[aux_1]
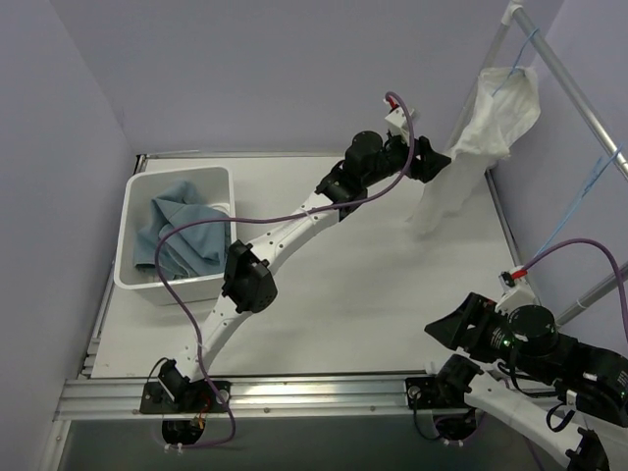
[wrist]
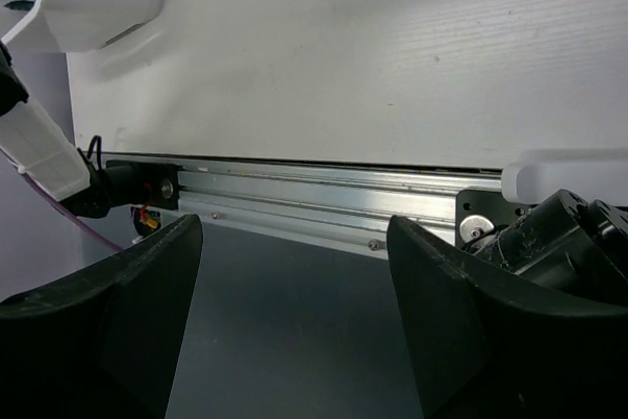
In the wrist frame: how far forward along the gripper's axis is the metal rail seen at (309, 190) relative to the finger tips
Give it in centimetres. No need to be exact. 19
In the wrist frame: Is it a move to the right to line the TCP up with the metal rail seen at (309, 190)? Yes.
